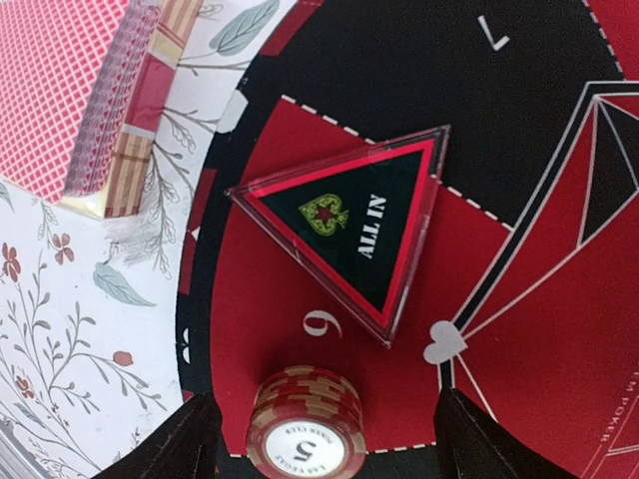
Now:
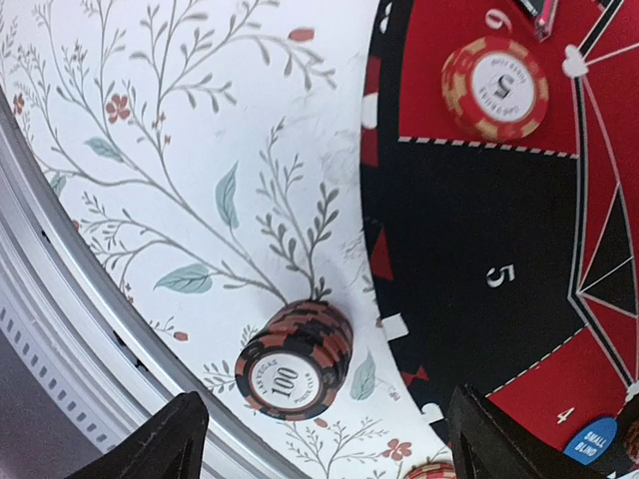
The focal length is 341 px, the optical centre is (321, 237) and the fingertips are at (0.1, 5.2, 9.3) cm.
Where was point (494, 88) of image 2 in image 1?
[292, 454]
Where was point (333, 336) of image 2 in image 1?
out of view
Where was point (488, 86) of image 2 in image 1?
[285, 453]
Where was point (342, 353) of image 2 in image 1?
out of view
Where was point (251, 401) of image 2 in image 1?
out of view
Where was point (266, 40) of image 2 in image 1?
[98, 360]
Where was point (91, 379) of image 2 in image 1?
out of view
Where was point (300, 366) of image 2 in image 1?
out of view
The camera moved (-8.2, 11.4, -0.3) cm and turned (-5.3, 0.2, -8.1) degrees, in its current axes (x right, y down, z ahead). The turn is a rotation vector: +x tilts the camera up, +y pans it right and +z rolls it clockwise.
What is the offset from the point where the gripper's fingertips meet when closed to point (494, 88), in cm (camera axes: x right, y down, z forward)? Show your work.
In image 1: (292, 454)
Lens distortion: too large to triangulate
Estimated depth: about 10.5 cm
Right of the camera: about 6.3 cm
Down from the camera: about -5.4 cm
From the fingertips = (right, down, depth) - fingertips = (6.3, -5.4, 10.5) - (0.1, 5.2, 9.3) = (6.2, -10.6, 1.2) cm
Would the fingertips close on that exact spot? no
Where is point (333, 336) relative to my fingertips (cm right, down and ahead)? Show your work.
In image 1: out of view, so can't triangulate
Estimated depth: about 12.5 cm
Right of the camera = (x - centre x) * depth / focal length = (333 - 321) * 12.5 / 341 = 0.4 cm
Down from the camera = (y - centre y) * depth / focal length = (336 - 237) * 12.5 / 341 = 3.6 cm
From the fingertips = (right, down, depth) - fingertips = (0.4, 3.6, 12.5) - (0.1, 5.2, 9.3) = (0.3, -1.6, 3.2) cm
Would the fingertips close on that exact spot? no
